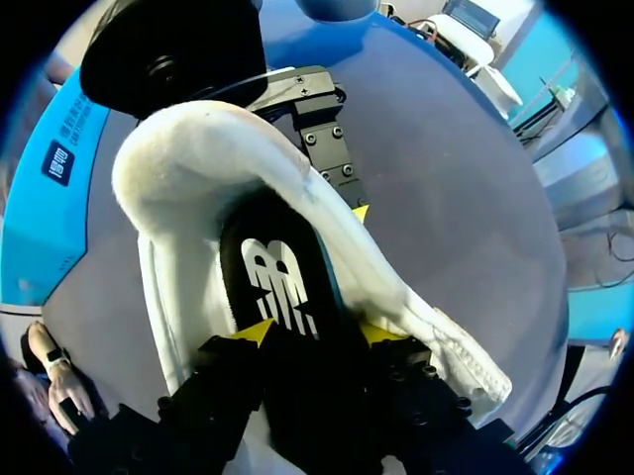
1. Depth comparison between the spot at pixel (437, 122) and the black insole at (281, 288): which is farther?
The spot at pixel (437, 122)
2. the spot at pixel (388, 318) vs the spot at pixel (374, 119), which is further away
The spot at pixel (374, 119)
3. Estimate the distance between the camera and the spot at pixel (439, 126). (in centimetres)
17.6 centimetres
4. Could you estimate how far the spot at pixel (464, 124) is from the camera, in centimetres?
18.1 centimetres
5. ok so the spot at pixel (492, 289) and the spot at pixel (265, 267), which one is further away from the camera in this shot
The spot at pixel (492, 289)
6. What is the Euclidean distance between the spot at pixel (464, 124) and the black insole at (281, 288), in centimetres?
27.6 centimetres
